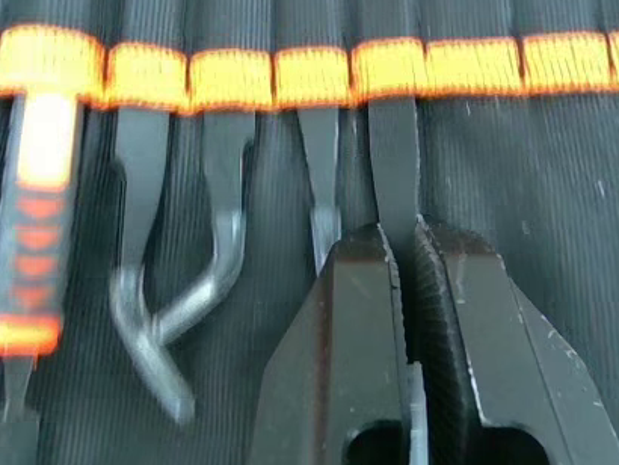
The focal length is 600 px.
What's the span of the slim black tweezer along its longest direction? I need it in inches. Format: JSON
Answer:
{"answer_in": 1.2}
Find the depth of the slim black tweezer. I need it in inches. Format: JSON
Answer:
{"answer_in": 4.0}
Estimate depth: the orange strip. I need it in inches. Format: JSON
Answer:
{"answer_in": 4.3}
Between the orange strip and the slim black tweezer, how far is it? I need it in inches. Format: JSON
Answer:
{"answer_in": 1.0}
